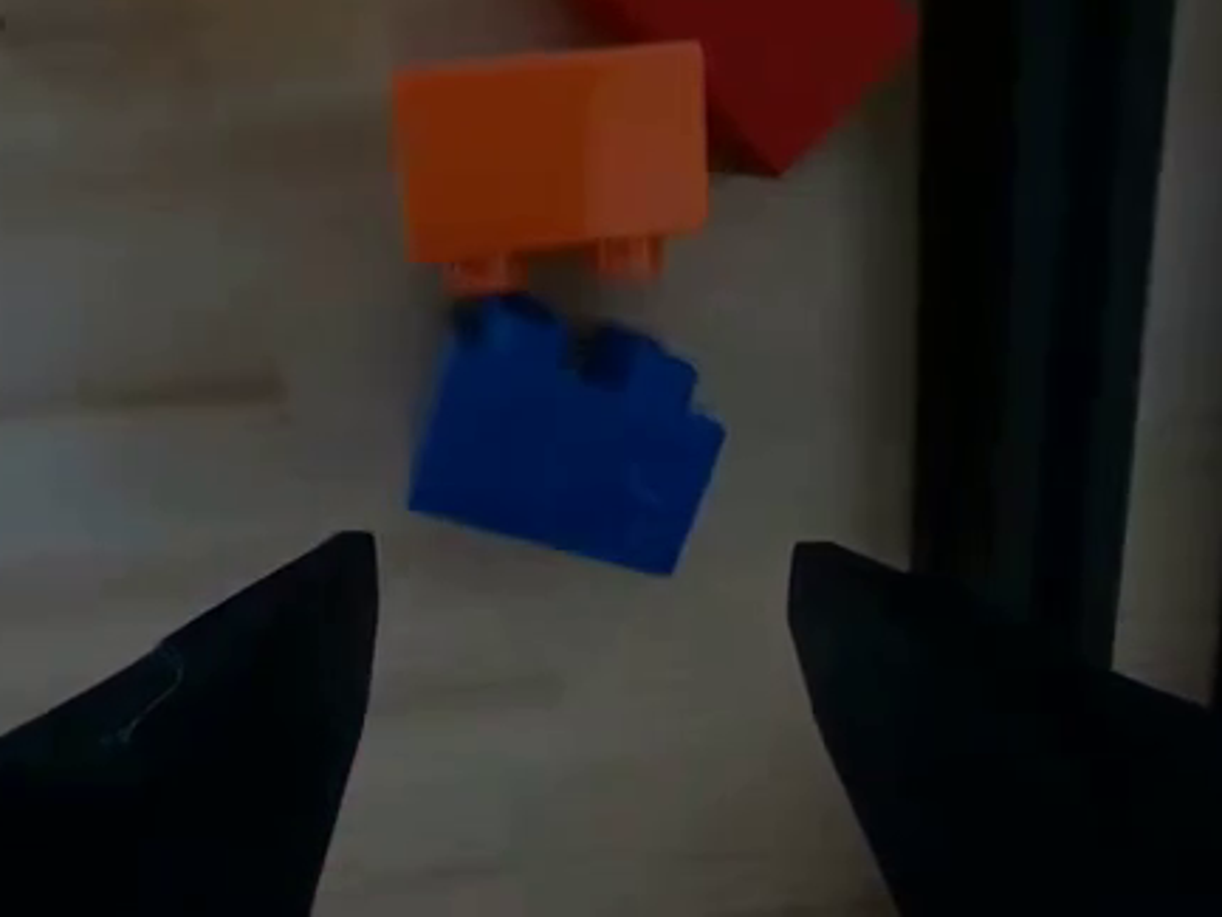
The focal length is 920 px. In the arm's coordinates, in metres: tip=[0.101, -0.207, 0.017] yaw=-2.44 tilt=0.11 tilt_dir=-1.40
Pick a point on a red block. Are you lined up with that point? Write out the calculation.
Red block: at (729, 4)
Spot straight below the gripper: (597, 570)
Error right in the image ≈ 0.015 m
Error up in the image ≈ 0.064 m
Image right, in the arm's axes = (cos(yaw), sin(yaw)) = (cos(-2.44), sin(-2.44)) = (-0.764, -0.645)
Image up, in the arm's axes = (-sin(yaw), cos(yaw)) = (0.645, -0.764)
Move = error right * image right + error up * image up = 0.015 * (-0.764, -0.645) + 0.064 * (0.645, -0.764) = (0.030, -0.059) m
Goal = tip + move = (0.101, -0.207) + (0.030, -0.059) = (0.131, -0.266) m
Distance to move = sqrt(0.030^2 + (-0.059)^2) = 0.066 m
Lined up (within 0.02 m)? 0.066 >= 0.02, so no
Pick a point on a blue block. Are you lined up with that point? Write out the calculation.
Blue block: at (565, 444)
Spot straight below the gripper: (597, 570)
Error right in the image ≈ -0.004 m
Error up in the image ≈ 0.017 m
Image right, in the arm's axes = (cos(yaw), sin(yaw)) = (cos(-2.44), sin(-2.44)) = (-0.764, -0.645)
Image up, in the arm's axes = (-sin(yaw), cos(yaw)) = (0.645, -0.764)
Move = error right * image right + error up * image up = -0.004 * (-0.764, -0.645) + 0.017 * (0.645, -0.764) = (0.014, -0.010) m
Goal = tip + move = (0.101, -0.207) + (0.014, -0.010) = (0.115, -0.217) m
Distance to move = sqrt(0.014^2 + (-0.010)^2) = 0.017 m
Lined up (within 0.02 m)? 0.017 < 0.02, so yes
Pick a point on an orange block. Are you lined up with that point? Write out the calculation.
Orange block: at (546, 156)
Spot straight below the gripper: (597, 570)
Error right in the image ≈ -0.007 m
Error up in the image ≈ 0.048 m
Image right, in the arm's axes = (cos(yaw), sin(yaw)) = (cos(-2.44), sin(-2.44)) = (-0.764, -0.645)
Image up, in the arm's axes = (-sin(yaw), cos(yaw)) = (0.645, -0.764)
Move = error right * image right + error up * image up = -0.007 * (-0.764, -0.645) + 0.048 * (0.645, -0.764) = (0.036, -0.032) m
Goal = tip + move = (0.101, -0.207) + (0.036, -0.032) = (0.137, -0.239) m
Distance to move = sqrt(0.036^2 + (-0.032)^2) = 0.048 m
Lined up (within 0.02 m)? 0.048 >= 0.02, so no
